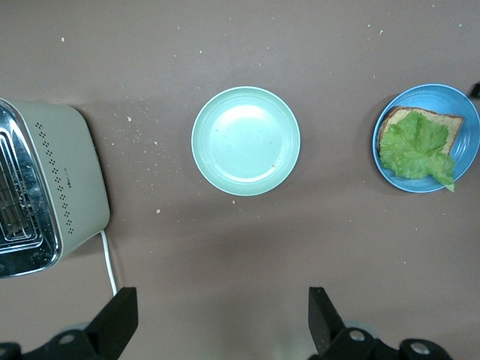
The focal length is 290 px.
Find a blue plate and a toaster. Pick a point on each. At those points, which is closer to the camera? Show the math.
Blue plate: at (245, 134), depth: about 54.3 cm
Toaster: at (54, 202), depth: about 40.1 cm
Depths: 40.1 < 54.3
Closer to the camera: toaster
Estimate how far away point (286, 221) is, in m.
0.580
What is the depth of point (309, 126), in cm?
54.6
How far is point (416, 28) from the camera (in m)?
0.515
